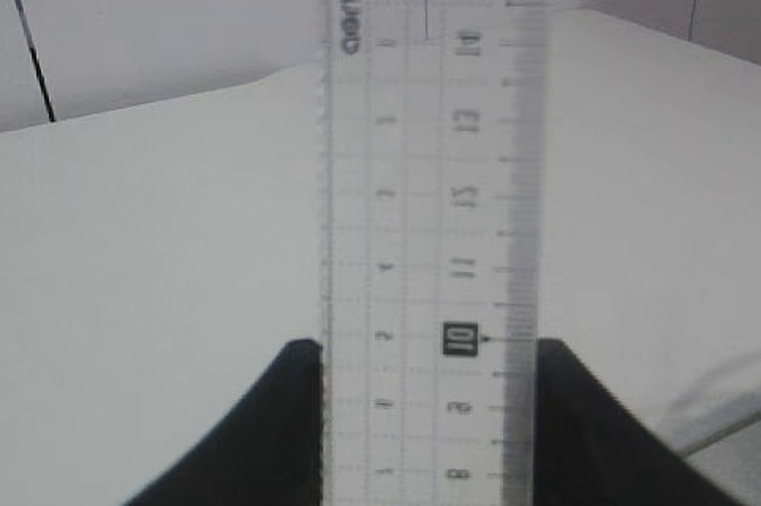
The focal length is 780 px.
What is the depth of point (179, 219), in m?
0.544
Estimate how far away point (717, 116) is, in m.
0.650
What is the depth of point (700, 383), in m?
0.378
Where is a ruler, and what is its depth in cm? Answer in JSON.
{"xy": [432, 2], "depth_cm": 10.0}
